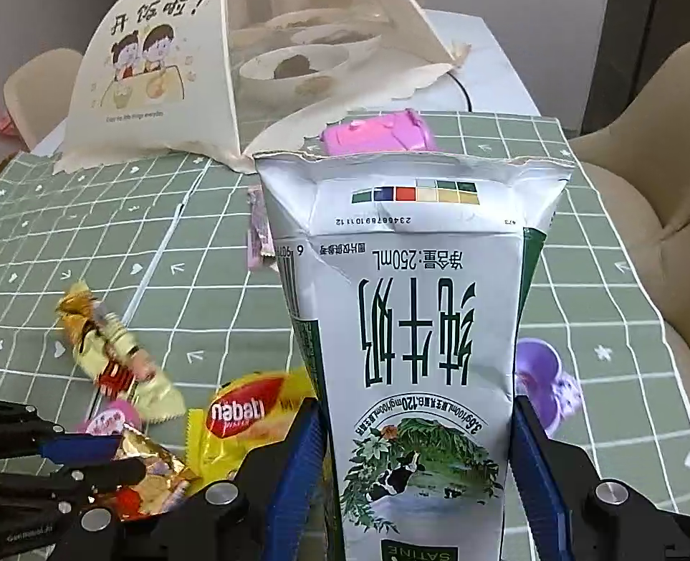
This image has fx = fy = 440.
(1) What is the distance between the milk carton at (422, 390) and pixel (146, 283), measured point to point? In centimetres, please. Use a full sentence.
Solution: The distance from the milk carton at (422, 390) to pixel (146, 283) is 34 centimetres.
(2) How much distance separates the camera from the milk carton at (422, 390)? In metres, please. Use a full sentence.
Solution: The milk carton at (422, 390) sits 0.11 metres from the camera.
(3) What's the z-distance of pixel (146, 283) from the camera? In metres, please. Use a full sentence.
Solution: In camera coordinates, pixel (146, 283) has a depth of 0.38 metres.
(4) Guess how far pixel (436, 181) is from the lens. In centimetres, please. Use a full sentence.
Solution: The distance between the lens and pixel (436, 181) is 11 centimetres.
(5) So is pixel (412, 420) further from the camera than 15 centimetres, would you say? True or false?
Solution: False.
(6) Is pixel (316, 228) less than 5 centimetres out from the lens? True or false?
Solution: False.
